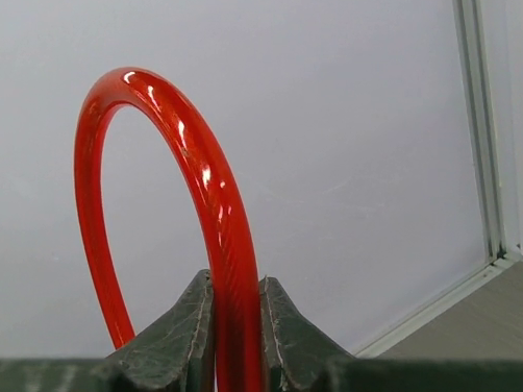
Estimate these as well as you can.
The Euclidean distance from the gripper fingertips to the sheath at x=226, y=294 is 3.0cm.
